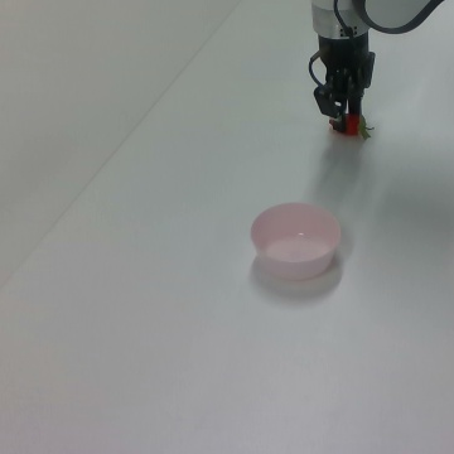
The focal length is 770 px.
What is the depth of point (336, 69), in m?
1.14
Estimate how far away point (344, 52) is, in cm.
111.9
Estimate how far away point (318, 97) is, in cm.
115.9
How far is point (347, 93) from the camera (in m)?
1.18
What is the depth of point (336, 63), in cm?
113.6
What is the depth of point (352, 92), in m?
1.23
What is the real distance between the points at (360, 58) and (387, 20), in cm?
17.3
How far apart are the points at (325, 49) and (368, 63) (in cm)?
11.0
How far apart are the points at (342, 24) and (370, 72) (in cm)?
16.2
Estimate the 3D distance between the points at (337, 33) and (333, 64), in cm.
6.0
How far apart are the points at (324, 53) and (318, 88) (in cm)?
5.3
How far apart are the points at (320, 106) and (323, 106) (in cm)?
0.6
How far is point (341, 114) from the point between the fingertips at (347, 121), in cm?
5.6
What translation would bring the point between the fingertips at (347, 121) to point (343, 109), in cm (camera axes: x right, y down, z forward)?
-1.3, -1.8, -5.1
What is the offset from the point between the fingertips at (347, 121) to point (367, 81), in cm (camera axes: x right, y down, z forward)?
3.0, -6.4, -1.7
